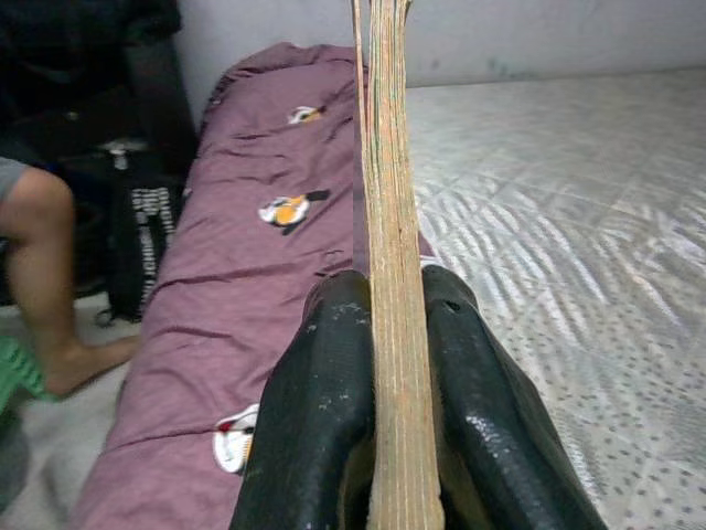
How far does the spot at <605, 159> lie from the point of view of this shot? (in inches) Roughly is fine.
38 in

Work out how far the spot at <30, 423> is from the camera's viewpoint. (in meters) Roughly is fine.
0.99 m

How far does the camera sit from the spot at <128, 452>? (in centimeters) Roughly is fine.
48 cm

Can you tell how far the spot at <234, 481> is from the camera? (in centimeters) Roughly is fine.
44 cm

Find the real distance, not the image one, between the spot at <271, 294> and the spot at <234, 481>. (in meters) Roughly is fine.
0.27 m

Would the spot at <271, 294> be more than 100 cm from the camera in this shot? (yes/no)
No

